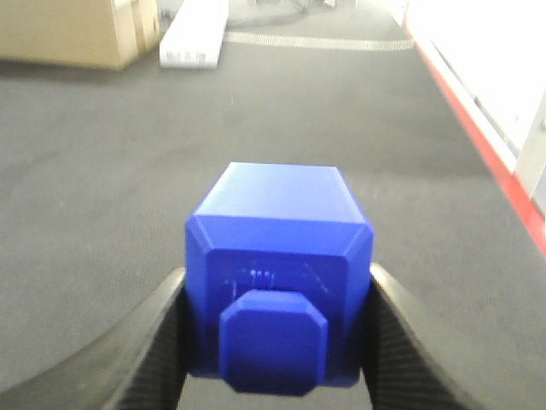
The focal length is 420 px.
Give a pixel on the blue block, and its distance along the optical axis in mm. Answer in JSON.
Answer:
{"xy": [277, 226], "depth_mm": 108}

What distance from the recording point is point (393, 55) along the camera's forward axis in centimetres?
117.3

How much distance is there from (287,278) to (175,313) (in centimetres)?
2.9

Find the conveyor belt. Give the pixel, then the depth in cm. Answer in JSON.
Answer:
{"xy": [101, 163], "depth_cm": 65.1}

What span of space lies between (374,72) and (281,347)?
1.044 m

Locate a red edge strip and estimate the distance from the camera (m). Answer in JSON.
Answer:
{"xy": [490, 149], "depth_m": 0.731}

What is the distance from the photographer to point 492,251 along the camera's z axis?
0.504 m

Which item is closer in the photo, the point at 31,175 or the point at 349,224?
the point at 349,224

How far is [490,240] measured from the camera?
20.51 inches

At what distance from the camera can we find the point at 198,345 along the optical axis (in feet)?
0.360

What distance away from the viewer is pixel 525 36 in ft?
2.279

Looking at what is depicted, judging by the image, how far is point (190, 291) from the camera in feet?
0.358

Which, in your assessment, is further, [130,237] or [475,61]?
[475,61]

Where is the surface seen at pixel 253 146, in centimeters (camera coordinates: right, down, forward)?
(-3.2, -7.6, 71.6)

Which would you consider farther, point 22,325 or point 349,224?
point 22,325

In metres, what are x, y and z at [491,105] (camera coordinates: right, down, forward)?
(0.415, -0.163, 0.808)

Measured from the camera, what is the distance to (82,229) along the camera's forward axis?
0.519 metres

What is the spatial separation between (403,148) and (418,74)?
406mm

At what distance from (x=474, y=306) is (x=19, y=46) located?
1.102m

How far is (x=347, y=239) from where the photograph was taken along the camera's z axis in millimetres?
104
